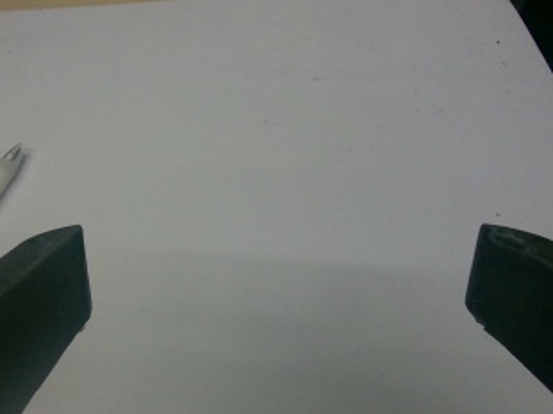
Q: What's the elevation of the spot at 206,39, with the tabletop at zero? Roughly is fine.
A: 0 millimetres
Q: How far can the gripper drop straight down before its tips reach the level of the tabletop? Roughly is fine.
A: 57 millimetres
